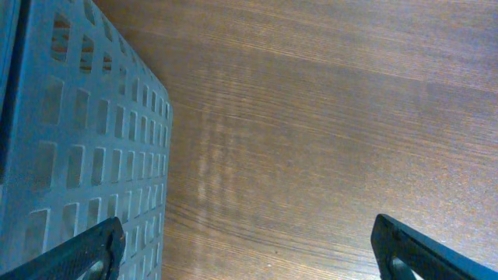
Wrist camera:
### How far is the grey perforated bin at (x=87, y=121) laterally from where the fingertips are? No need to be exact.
Left: 105 millimetres.

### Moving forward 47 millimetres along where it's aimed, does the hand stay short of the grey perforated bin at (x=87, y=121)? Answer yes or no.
Yes.

